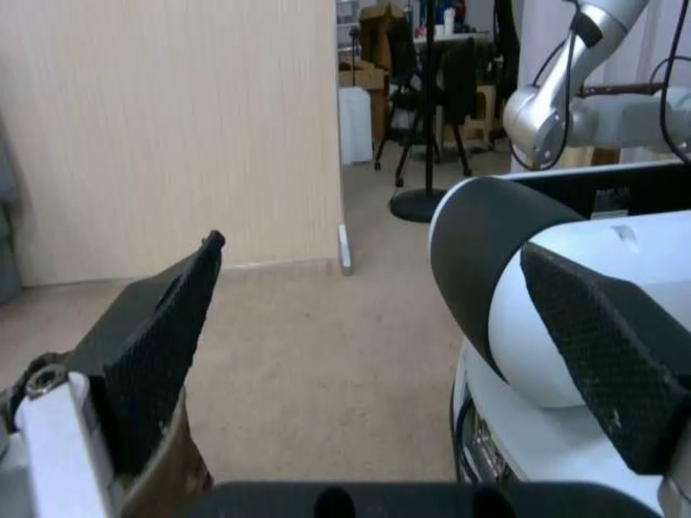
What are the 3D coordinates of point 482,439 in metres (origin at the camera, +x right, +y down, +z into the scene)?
(0.196, 0.195, 0.503)

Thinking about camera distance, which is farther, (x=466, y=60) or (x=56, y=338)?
(x=466, y=60)

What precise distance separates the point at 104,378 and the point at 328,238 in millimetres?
1255

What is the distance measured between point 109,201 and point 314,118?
2.454 ft

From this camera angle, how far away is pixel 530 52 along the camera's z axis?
1.429 metres

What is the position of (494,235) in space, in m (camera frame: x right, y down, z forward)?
(0.148, -0.017, 0.351)

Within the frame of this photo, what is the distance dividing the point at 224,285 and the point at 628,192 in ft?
3.653

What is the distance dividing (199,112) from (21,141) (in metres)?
0.580

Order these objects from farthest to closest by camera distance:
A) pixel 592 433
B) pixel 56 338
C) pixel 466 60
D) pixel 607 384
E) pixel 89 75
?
pixel 466 60 > pixel 89 75 > pixel 56 338 > pixel 592 433 > pixel 607 384

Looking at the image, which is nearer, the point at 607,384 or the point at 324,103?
the point at 607,384

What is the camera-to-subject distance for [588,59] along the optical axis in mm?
572

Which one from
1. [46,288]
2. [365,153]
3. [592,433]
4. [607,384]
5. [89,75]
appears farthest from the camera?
[365,153]

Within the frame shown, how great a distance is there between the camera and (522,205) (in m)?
0.355

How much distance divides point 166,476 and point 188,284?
314mm

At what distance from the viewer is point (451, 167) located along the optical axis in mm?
2435

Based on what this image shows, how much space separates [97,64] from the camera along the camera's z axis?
110.9 cm

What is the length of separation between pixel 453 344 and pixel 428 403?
0.653ft

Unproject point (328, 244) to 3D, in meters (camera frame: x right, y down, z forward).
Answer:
(-0.068, -0.039, 1.327)

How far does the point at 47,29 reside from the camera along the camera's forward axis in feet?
3.526

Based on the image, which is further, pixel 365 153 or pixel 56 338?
pixel 365 153

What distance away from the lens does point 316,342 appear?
943 mm

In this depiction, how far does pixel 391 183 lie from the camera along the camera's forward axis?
2.194 meters

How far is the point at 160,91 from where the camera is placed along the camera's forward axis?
1.144 m
